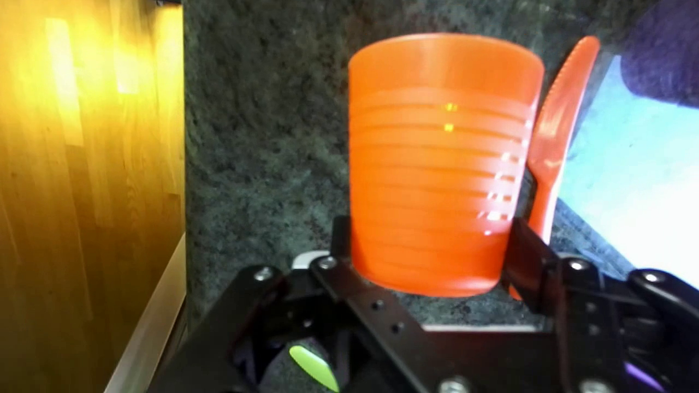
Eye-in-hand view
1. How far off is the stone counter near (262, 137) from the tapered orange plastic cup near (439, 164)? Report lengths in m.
0.118 m.
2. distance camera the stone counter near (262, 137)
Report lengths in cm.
21.4 cm.
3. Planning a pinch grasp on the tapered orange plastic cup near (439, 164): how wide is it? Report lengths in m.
0.063 m.
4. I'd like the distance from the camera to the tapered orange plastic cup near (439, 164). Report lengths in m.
0.126 m.
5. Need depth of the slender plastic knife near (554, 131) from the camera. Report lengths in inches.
8.7 in.
